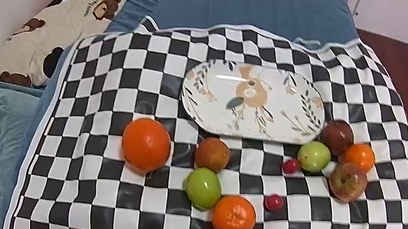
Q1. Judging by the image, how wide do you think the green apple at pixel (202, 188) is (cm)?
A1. 5 centimeters

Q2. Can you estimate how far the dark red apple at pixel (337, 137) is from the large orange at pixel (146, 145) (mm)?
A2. 333 millimeters

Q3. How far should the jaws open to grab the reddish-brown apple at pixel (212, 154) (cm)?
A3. 5 centimeters

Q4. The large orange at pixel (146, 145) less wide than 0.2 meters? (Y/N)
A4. Y

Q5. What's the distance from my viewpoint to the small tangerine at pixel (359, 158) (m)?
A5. 0.47 meters

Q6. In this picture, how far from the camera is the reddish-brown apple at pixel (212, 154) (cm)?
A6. 46 centimeters

